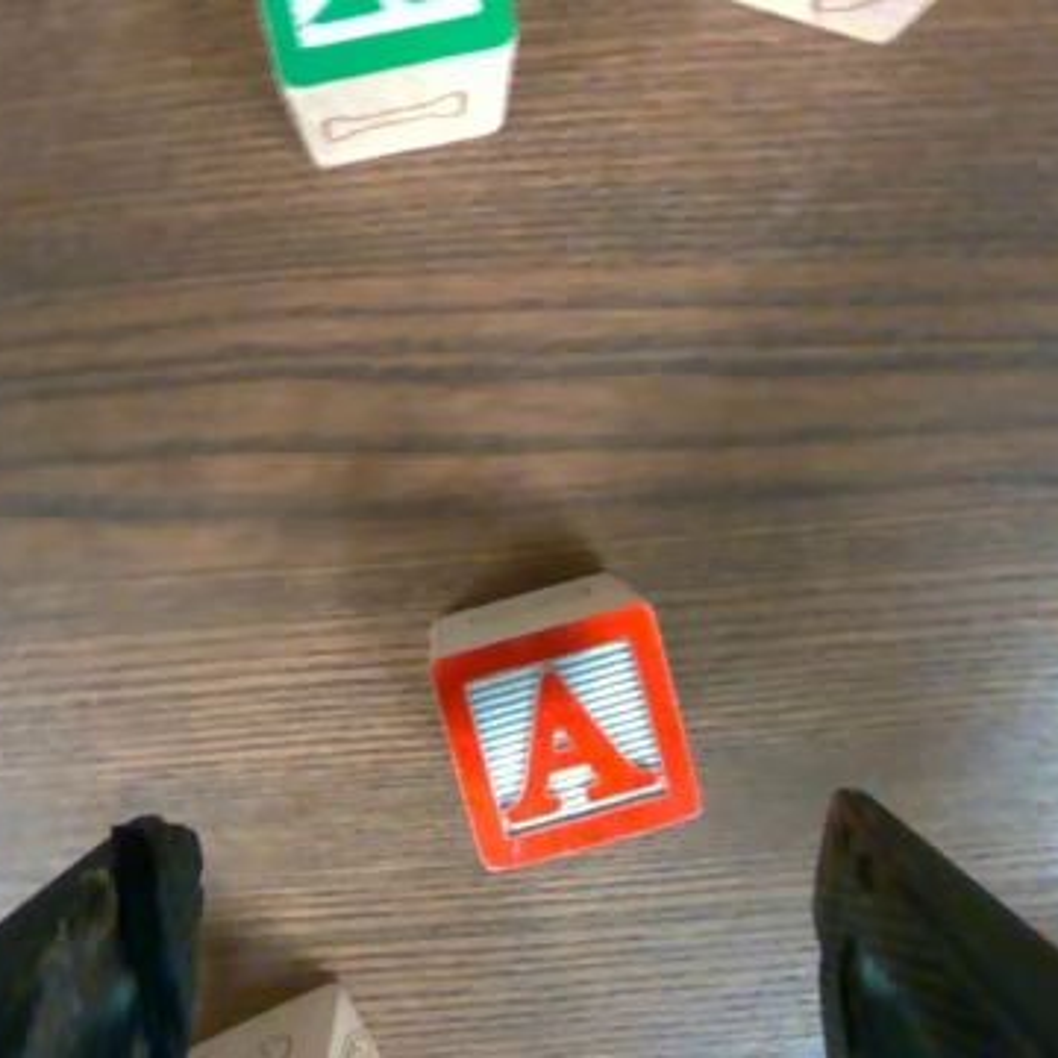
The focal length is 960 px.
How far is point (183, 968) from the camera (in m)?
0.07
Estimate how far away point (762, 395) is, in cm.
15.5
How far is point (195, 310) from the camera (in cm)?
15.2
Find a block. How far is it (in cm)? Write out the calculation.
Location: (553, 689)
Edges: (450, 750), (674, 690)
Apparent size = sqrt((674 - 450)**2 + (750 - 690)**2) = 232 px
Actual size ~ 3.0 cm
Depth = focal length * actual size / apparent size = 960 * 3.0 / 232 = 12.4 cm
